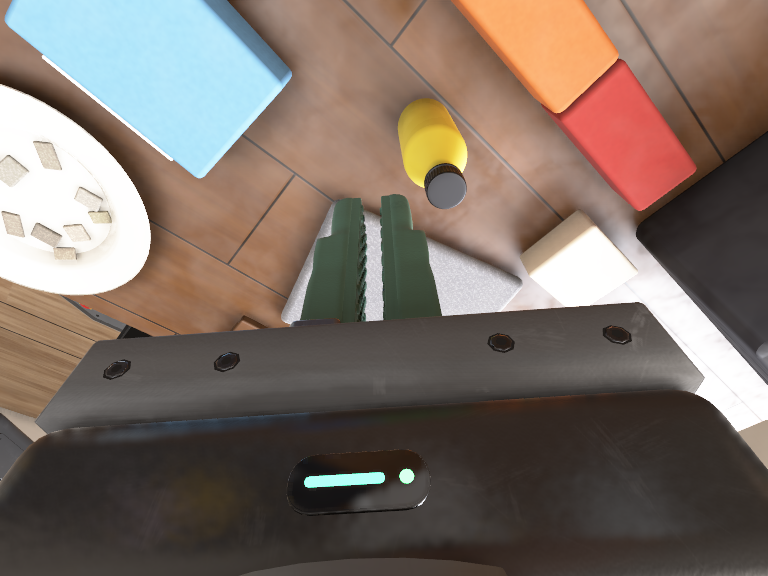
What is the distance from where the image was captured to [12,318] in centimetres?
146.4

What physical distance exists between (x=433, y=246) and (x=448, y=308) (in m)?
0.09

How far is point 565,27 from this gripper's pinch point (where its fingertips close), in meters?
0.23

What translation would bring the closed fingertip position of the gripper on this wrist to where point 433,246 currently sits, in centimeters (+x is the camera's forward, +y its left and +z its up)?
(26.2, -5.7, 1.6)

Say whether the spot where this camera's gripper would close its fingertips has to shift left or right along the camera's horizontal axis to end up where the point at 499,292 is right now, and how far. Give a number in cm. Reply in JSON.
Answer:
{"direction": "right", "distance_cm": 13.9}

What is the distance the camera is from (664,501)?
0.05m

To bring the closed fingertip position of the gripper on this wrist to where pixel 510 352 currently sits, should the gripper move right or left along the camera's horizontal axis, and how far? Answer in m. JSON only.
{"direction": "right", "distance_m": 0.027}

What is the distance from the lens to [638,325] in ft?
0.24

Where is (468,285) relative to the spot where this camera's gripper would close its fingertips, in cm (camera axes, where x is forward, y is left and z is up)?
(29.3, -10.1, -2.5)

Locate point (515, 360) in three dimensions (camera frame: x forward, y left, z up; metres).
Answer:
(0.069, -0.023, -0.013)

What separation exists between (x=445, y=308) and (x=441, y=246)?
3.35 inches

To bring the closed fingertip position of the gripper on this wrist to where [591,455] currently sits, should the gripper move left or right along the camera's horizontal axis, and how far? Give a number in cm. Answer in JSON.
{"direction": "right", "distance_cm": 3.2}

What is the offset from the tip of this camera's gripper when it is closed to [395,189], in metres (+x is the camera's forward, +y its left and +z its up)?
(0.237, -0.016, 0.071)

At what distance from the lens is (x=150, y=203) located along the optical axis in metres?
0.40

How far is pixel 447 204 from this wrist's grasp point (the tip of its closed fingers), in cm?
10.9

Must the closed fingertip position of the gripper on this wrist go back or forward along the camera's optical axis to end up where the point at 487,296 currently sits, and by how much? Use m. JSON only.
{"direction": "forward", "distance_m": 0.304}

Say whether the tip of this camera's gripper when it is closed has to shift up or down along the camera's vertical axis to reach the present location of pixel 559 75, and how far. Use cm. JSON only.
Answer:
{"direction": "up", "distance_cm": 12.6}

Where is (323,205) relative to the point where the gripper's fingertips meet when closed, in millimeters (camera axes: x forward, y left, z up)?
(246, 58, 57)

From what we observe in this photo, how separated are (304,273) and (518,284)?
0.24m

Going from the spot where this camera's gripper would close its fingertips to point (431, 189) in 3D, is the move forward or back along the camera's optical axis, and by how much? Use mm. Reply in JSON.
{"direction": "forward", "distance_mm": 89}
